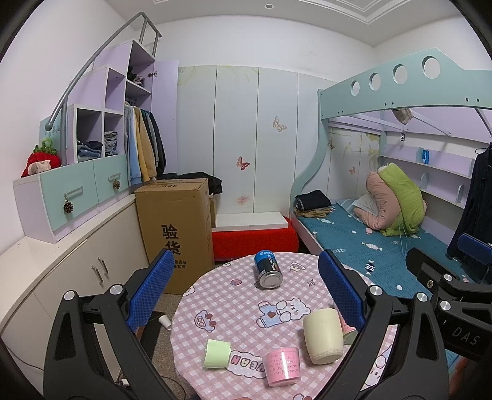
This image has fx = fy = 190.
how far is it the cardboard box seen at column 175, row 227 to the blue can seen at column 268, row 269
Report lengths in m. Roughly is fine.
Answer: about 0.80 meters
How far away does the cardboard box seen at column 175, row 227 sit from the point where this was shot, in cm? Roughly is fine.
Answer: about 110 centimeters
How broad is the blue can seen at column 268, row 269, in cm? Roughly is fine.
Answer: about 6 centimeters
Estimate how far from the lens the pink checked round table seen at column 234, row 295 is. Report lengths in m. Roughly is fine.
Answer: about 0.45 meters
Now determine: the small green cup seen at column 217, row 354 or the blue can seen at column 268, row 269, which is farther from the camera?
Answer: the blue can
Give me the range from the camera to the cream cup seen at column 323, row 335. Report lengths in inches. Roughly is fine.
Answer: about 10 inches
